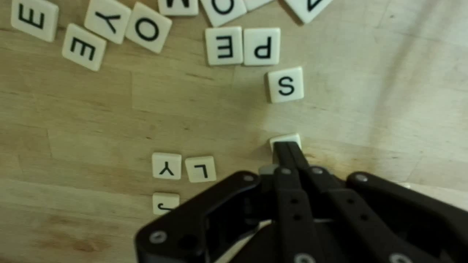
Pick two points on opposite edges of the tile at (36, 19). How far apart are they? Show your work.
Actual size: about 2.2 cm
Edge pixels: (11, 16), (57, 22)
Size in pixels = sqrt((57 - 11)^2 + (22 - 16)^2) = 46 px
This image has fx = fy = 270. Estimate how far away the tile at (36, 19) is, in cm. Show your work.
Depth = focal length * actual size / size in pixels = 270 * 2.2 / 46 = 12.9 cm
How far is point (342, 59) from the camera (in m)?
0.147
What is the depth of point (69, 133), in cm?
16.8
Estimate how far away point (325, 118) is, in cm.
16.5
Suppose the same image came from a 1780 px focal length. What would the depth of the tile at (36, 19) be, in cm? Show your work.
Depth = focal length * actual size / size in pixels = 1780 * 2.2 / 46 = 85.1 cm
